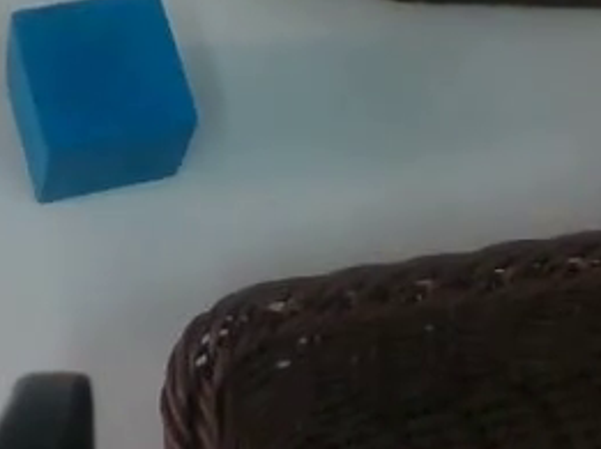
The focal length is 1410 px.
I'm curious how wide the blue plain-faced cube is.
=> 5.8 cm
